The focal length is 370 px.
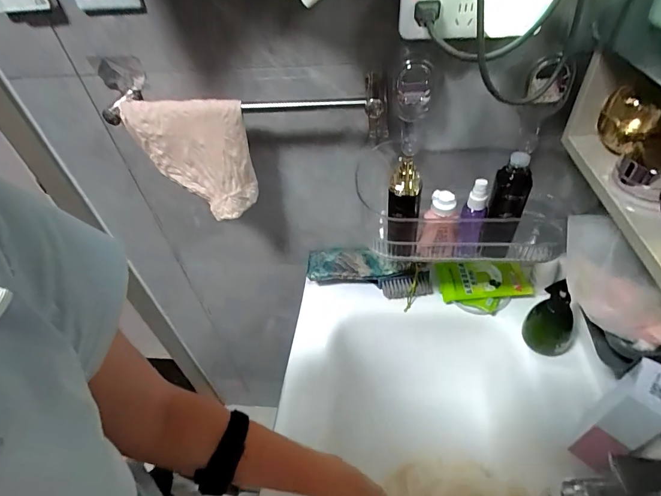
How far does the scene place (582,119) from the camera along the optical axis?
1.541 ft

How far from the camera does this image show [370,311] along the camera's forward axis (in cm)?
68.0

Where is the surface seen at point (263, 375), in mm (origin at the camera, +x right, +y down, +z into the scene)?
(-173, 333, 971)

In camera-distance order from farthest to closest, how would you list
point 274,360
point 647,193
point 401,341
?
point 274,360
point 401,341
point 647,193

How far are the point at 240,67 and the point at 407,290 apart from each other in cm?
45.7

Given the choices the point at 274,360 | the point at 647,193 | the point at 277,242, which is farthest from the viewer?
the point at 274,360

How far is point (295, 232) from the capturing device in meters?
0.701

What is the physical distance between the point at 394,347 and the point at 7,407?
556 millimetres

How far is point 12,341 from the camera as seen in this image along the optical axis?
180mm

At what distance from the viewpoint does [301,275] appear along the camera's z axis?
2.573 feet

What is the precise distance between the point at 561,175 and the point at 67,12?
0.712 m

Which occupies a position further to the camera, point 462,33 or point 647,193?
point 462,33

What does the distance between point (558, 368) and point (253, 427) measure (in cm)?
47.3

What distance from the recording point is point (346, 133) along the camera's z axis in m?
0.546

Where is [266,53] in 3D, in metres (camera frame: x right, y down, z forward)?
(-0.084, -0.256, 0.483)

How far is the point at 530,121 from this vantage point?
1.656ft

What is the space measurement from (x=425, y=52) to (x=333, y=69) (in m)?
0.118

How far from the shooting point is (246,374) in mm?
973

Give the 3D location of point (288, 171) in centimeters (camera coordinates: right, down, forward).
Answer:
(-6.9, -12.6, 60.5)

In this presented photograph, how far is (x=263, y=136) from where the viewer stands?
22.73 inches

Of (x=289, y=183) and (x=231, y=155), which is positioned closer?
(x=231, y=155)

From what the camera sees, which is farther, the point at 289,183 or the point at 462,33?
the point at 289,183

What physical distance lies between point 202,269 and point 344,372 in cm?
38.4
